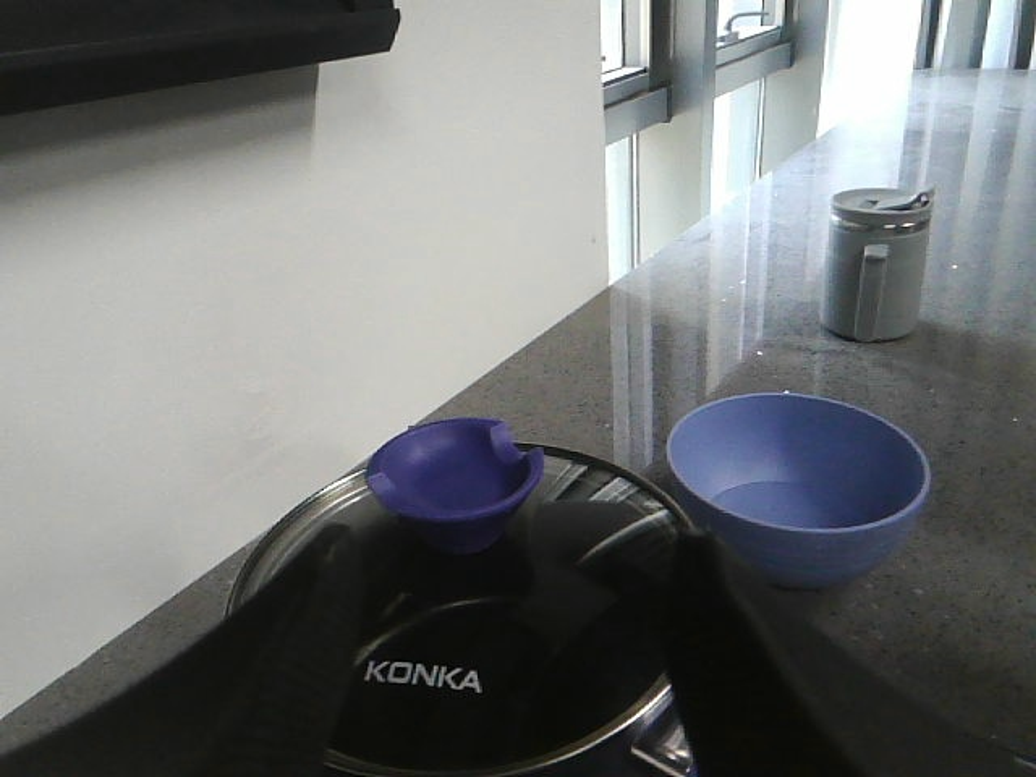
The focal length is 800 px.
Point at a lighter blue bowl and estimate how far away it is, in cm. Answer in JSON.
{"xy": [806, 484], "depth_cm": 53.4}
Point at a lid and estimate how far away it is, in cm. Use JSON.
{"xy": [865, 206], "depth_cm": 72.1}
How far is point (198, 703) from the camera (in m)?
0.07
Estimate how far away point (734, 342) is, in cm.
76.4
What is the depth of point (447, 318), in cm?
67.0
